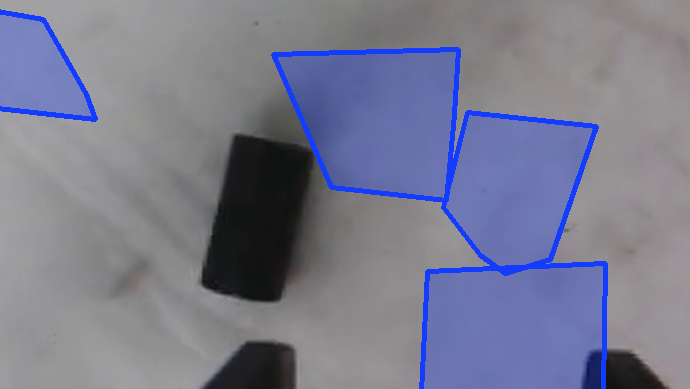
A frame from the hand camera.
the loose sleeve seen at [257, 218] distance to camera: 7.7 in
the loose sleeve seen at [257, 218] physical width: 0.7 in
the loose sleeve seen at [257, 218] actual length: 1.3 in
